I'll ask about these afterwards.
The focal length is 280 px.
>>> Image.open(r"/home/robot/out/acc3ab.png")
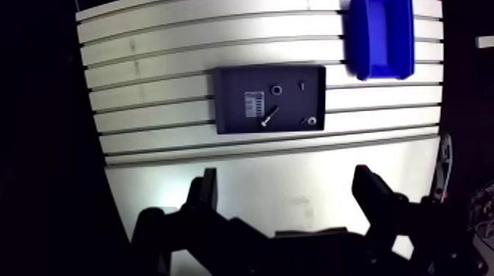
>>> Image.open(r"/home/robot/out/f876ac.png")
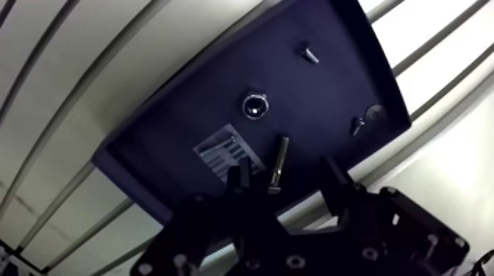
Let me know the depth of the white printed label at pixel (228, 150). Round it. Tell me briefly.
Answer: The white printed label at pixel (228, 150) sits about 22 cm away.
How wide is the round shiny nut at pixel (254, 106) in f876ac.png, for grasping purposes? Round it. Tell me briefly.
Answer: It's about 2 cm across.
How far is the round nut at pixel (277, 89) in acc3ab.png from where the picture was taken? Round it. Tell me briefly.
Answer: Estimated at 53 cm.
